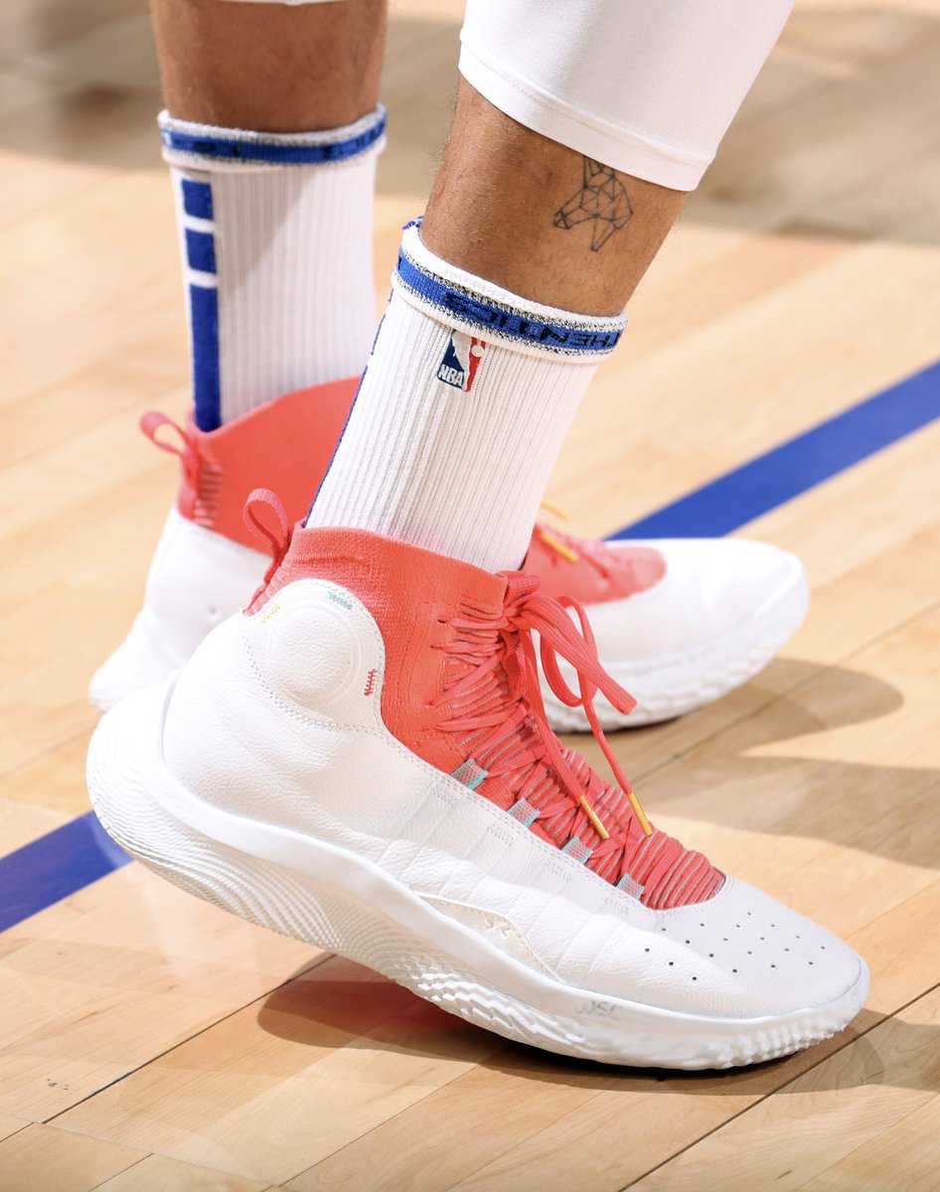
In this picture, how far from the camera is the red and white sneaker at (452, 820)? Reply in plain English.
The camera sees the red and white sneaker at (452, 820) at a depth of 930 mm.
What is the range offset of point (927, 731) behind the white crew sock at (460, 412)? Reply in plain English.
Subtracting the depth of the white crew sock at (460, 412) from that of point (927, 731) gives 252 mm.
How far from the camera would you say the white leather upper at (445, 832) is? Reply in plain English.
The depth of the white leather upper at (445, 832) is 930 mm.
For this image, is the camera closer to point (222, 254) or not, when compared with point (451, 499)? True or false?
False.
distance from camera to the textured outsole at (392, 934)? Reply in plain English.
The textured outsole at (392, 934) lies at roughly 941 mm from the camera.
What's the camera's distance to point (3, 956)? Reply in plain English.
The depth at point (3, 956) is 1013 mm.
